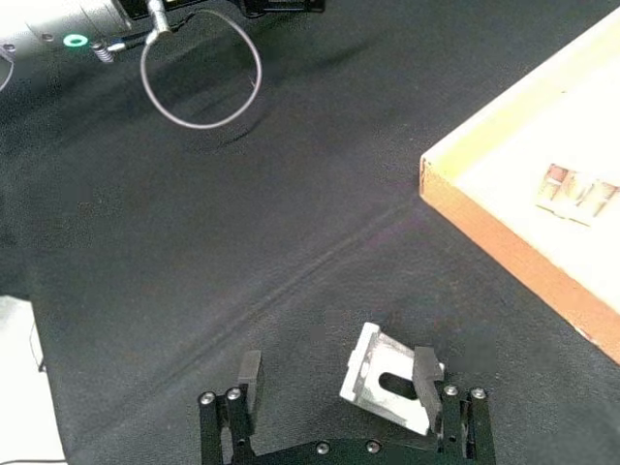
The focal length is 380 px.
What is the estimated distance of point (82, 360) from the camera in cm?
24.0

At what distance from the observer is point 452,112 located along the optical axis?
281 mm

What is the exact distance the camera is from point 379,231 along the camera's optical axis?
0.242 meters

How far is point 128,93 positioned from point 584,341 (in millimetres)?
403

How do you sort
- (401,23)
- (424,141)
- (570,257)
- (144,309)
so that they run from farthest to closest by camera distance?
(401,23)
(424,141)
(144,309)
(570,257)

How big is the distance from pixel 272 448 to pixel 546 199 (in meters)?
0.205

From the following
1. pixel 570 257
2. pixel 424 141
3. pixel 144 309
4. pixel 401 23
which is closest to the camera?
pixel 570 257

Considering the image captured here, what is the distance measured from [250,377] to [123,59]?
0.382 meters

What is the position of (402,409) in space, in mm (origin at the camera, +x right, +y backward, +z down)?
(45, -185, 86)

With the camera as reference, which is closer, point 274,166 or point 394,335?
point 394,335

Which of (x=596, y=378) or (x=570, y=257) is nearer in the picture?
(x=596, y=378)

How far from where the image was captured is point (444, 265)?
223 mm

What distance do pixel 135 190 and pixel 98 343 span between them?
0.391 feet

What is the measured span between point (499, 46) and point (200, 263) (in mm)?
289

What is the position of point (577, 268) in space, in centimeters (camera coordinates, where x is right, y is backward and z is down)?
(14.9, -20.9, 2.0)

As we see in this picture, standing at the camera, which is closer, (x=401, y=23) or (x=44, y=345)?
(x=44, y=345)

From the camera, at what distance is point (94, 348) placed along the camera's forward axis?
24.2 cm

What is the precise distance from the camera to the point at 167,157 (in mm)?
310

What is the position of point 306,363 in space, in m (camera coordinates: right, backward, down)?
(-0.001, -0.212, 0.072)

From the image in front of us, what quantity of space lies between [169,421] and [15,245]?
0.661 ft

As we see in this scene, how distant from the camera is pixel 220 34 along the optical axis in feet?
1.235

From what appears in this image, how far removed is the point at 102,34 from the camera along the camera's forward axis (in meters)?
0.240

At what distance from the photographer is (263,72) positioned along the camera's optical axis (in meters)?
0.341
